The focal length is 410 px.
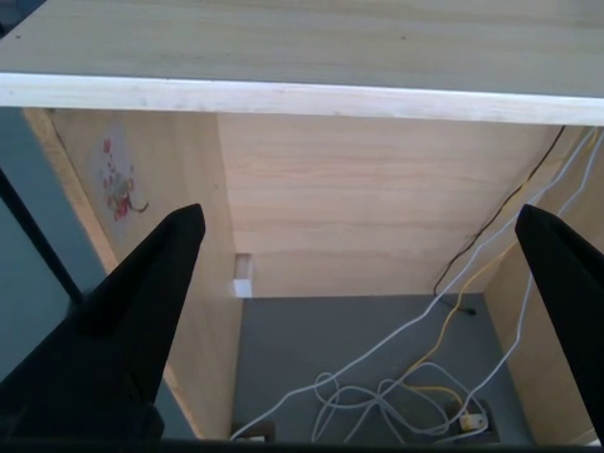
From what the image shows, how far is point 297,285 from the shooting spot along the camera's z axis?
1161 millimetres

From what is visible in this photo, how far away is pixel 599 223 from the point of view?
0.773m

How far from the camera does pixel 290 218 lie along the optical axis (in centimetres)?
97.4

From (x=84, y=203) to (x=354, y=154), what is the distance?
0.608 meters

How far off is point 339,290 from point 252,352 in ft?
0.961

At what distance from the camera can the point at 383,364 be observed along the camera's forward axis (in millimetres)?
1076

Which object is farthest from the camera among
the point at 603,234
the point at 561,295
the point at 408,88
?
the point at 603,234

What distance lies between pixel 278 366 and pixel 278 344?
0.060 m

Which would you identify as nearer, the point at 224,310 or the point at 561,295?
the point at 561,295

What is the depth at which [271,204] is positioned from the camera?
939 millimetres

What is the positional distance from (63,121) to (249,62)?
129mm

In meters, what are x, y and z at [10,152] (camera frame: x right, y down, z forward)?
(-1.010, -0.255, 1.531)

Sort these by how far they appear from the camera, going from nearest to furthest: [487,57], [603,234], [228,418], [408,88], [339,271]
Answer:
[408,88] → [487,57] → [603,234] → [228,418] → [339,271]

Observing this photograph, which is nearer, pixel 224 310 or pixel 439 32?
pixel 439 32

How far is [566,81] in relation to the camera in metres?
0.241

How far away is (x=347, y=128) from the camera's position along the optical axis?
2.638 feet

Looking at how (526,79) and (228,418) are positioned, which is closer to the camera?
(526,79)

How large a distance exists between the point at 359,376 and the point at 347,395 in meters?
0.056

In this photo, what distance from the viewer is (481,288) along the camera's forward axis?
1.190m

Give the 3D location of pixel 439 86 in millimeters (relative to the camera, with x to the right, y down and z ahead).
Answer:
(78, -79, 232)

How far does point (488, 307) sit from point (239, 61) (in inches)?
44.99

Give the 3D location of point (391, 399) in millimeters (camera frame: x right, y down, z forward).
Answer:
(228, 440, 1026)

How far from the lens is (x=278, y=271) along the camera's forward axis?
1.111 meters
